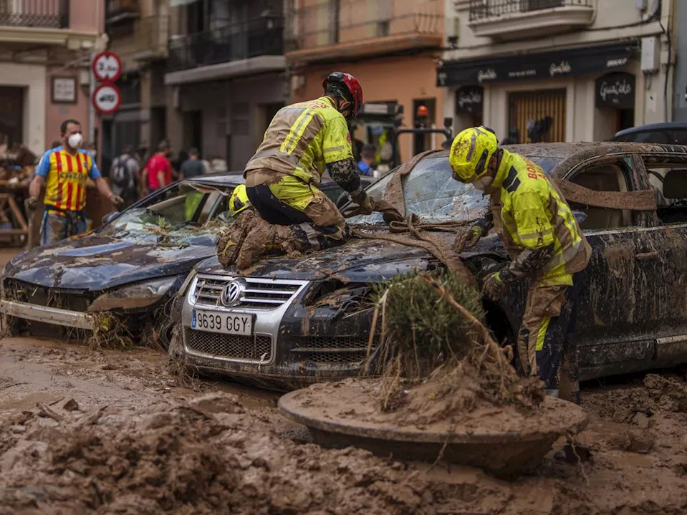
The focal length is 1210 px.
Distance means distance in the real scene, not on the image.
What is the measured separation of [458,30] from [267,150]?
17.8 meters

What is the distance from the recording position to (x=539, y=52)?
21.9 metres

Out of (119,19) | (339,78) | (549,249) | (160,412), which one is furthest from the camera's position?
(119,19)

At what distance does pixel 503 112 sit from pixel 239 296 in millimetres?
17209

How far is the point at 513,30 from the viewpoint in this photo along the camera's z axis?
22075 millimetres

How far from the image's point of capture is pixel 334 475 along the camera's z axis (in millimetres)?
4885

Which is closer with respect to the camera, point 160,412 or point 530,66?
point 160,412

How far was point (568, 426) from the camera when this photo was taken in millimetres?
4988

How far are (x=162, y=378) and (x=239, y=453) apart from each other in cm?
248

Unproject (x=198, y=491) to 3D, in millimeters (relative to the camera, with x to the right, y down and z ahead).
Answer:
(-561, 904, 4670)

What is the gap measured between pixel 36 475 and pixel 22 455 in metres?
0.30

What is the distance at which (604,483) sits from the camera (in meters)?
5.43

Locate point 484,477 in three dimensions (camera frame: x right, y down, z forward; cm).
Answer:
(58, 91, 496)

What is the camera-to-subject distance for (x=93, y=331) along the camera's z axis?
856 cm

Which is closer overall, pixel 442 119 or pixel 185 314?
pixel 185 314

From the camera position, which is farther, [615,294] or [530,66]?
[530,66]

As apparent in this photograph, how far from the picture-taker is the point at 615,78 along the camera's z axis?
20.4 meters

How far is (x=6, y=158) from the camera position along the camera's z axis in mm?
21753

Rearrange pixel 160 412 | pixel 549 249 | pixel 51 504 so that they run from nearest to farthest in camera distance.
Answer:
1. pixel 51 504
2. pixel 160 412
3. pixel 549 249

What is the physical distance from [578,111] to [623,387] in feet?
47.3

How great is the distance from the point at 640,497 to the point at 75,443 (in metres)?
2.42

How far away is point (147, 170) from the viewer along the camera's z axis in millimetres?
23547

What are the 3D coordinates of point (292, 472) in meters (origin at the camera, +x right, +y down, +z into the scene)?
(-0.21, 0.88, 4.93)
